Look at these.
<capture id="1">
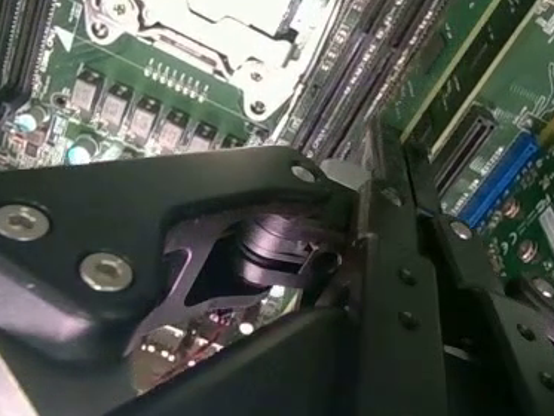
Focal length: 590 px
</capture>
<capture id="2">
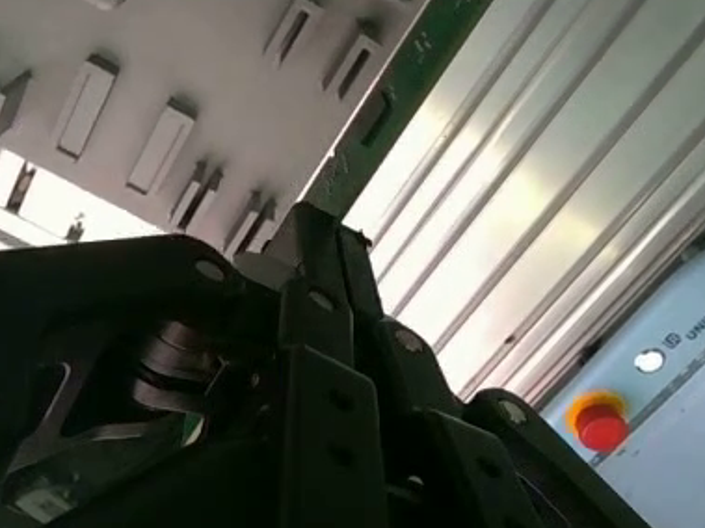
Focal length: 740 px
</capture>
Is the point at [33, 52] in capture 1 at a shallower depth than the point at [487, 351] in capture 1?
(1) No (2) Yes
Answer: (1) No
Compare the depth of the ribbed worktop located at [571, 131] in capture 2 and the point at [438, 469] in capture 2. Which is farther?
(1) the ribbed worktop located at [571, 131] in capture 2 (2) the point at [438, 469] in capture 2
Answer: (1) the ribbed worktop located at [571, 131] in capture 2
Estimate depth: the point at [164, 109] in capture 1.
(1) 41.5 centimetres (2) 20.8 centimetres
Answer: (2) 20.8 centimetres
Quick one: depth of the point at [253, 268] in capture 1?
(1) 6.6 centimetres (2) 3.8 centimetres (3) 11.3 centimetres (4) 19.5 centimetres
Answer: (3) 11.3 centimetres
